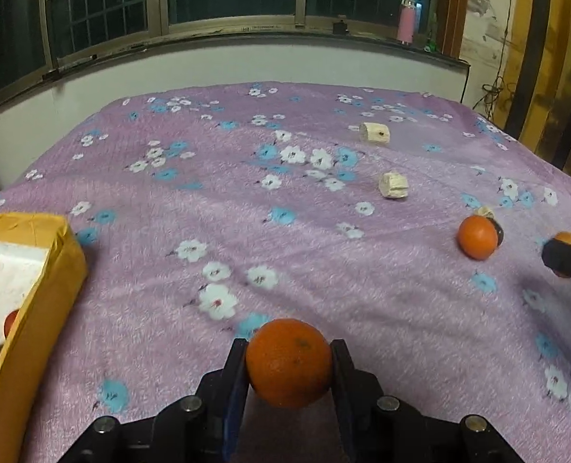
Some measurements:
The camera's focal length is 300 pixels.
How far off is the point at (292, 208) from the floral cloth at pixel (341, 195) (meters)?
0.046 m.

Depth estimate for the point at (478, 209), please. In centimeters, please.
22.4 cm.

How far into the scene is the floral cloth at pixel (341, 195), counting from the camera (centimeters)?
24.4 cm.

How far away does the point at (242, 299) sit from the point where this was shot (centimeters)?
16.3 cm.

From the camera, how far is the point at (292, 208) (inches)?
8.9 in.

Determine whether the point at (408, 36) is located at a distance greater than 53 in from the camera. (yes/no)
No.

